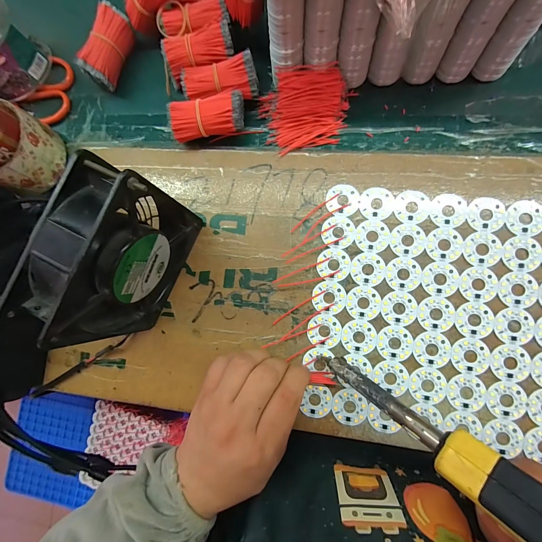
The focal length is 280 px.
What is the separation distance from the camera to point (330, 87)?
0.26m

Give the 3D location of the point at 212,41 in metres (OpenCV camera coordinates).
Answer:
(-0.056, -0.218, 0.266)

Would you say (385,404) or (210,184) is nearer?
(385,404)

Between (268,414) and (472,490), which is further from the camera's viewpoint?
(268,414)

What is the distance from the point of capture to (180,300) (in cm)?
27.9

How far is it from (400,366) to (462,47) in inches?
10.77

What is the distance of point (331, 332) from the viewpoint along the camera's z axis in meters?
0.26

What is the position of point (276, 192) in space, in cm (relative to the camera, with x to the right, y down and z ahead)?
(0.5, -7.6, 27.4)

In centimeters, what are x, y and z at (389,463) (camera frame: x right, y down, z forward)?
(10.1, 16.4, 24.0)

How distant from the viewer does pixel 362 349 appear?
0.821 ft

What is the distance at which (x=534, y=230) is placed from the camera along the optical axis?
23.8 centimetres

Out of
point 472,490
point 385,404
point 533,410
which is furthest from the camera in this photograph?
point 533,410

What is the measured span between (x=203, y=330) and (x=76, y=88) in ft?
1.02

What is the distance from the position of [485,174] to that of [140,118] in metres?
0.35

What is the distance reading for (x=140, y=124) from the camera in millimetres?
306

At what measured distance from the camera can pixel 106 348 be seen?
0.909ft

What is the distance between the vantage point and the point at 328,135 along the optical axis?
0.27 m

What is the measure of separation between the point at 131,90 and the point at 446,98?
0.33 meters

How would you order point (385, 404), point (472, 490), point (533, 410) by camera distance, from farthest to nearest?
point (533, 410)
point (385, 404)
point (472, 490)

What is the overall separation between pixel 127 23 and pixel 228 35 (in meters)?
0.12

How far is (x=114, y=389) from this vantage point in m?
0.28

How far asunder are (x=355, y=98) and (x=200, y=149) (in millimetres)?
161

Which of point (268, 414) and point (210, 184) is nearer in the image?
point (268, 414)
